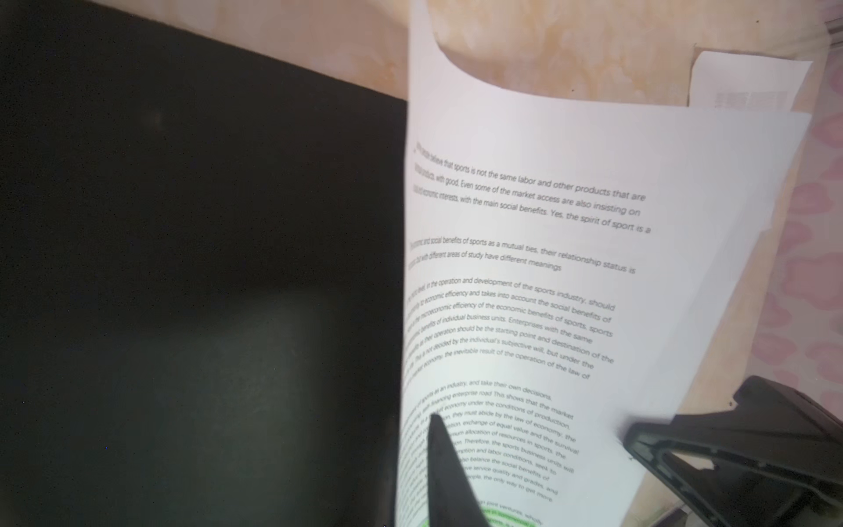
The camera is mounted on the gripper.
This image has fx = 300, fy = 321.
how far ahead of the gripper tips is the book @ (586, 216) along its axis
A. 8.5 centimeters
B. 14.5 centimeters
A
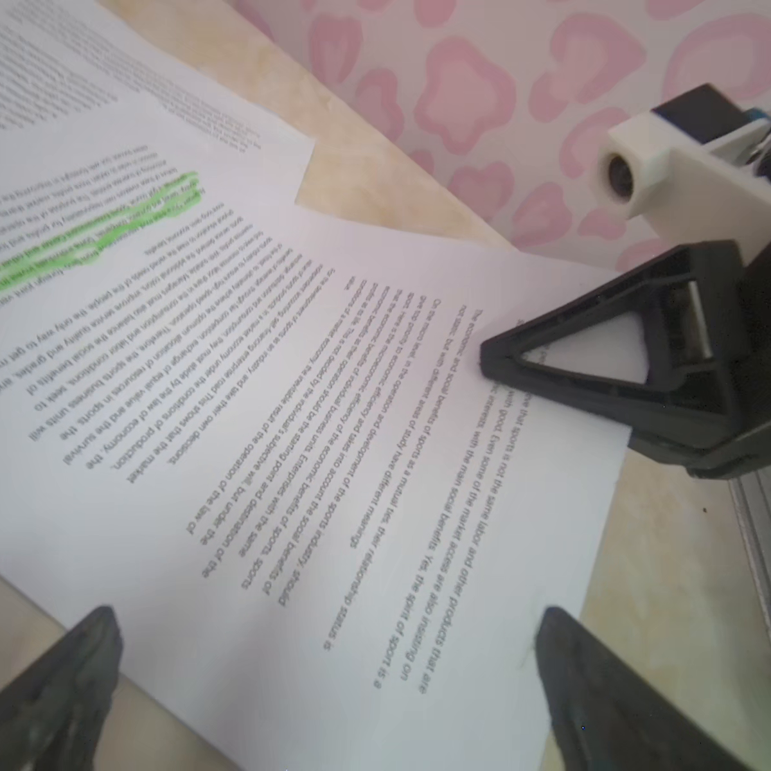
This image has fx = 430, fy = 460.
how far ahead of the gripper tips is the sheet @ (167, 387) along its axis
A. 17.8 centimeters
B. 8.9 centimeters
B
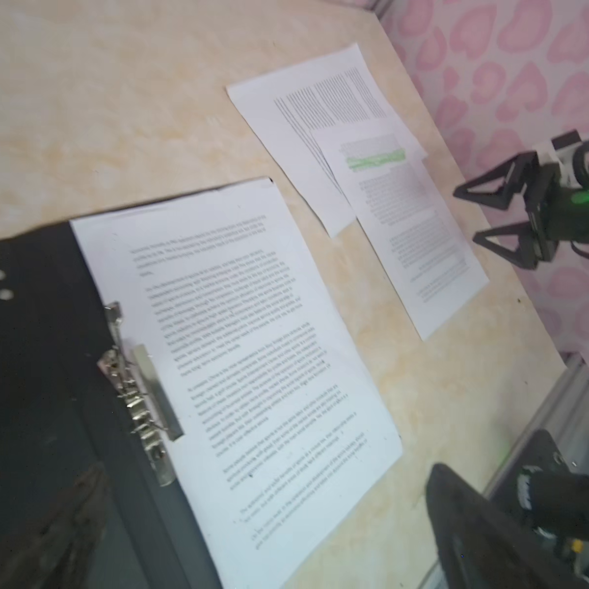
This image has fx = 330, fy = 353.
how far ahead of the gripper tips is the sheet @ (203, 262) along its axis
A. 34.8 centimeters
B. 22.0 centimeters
B
